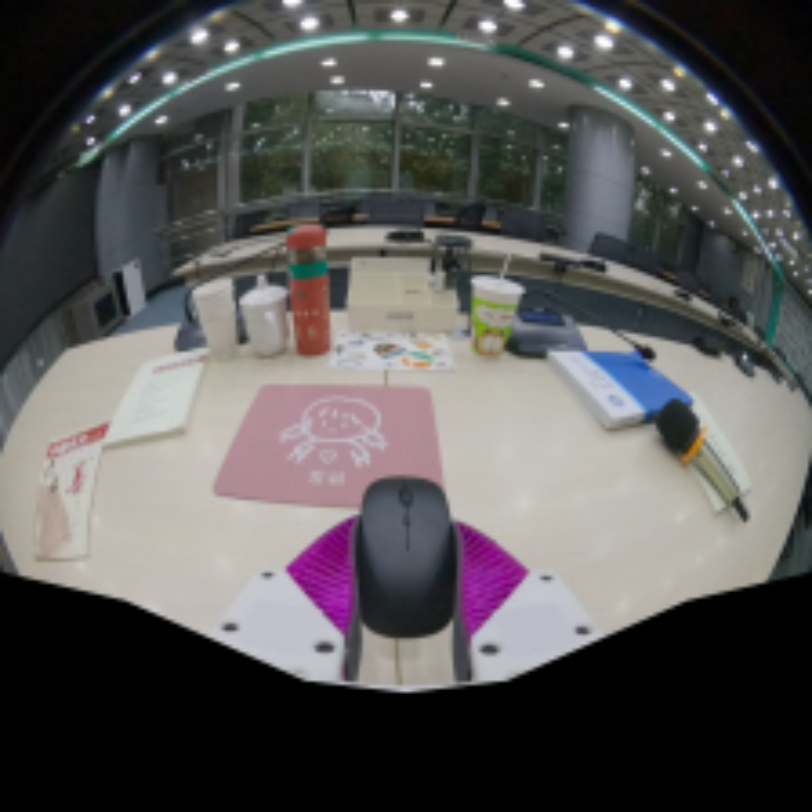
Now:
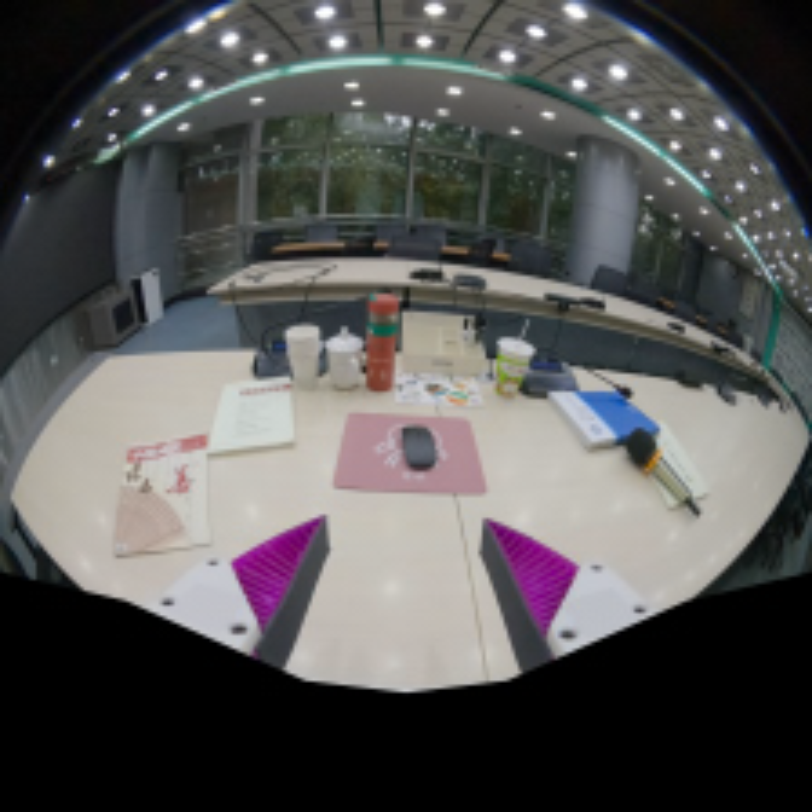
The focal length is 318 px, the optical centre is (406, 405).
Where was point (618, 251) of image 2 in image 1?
[615, 220]
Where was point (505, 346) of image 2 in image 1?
[481, 284]
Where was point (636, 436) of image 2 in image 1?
[671, 411]
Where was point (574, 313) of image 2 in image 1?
[573, 276]
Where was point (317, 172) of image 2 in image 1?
[301, 152]
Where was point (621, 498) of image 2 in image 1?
[657, 503]
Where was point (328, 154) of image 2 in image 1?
[309, 131]
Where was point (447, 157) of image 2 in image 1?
[436, 133]
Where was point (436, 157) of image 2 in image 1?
[425, 133]
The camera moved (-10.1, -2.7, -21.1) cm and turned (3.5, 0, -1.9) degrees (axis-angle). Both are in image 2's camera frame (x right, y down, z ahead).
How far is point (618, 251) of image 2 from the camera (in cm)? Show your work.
Same point in image 1: (615, 220)
Lens distortion: too large to triangulate
Estimated depth ≈ 311.6 cm
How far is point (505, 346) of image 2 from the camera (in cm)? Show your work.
Same point in image 1: (481, 284)
Lens distortion: too large to triangulate
Estimated depth ≈ 71.1 cm
